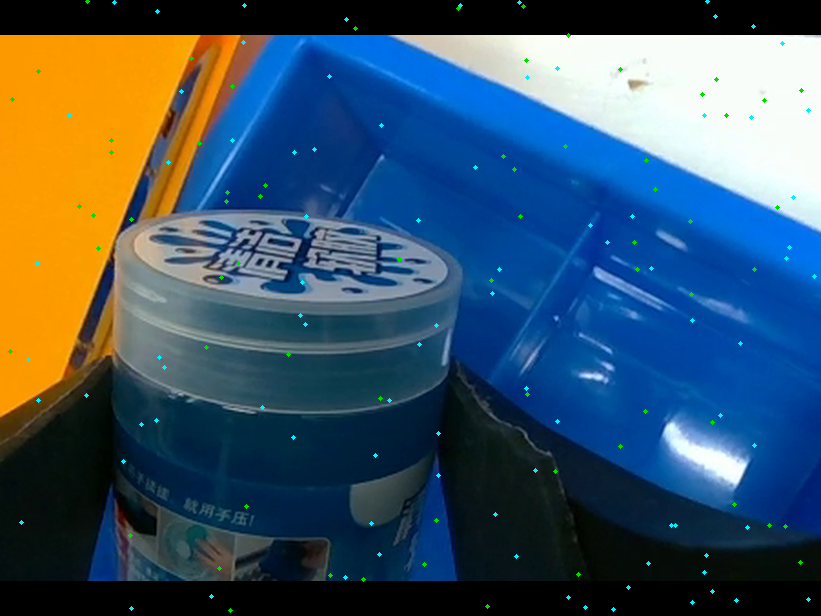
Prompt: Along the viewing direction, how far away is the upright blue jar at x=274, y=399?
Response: 10.5 centimeters

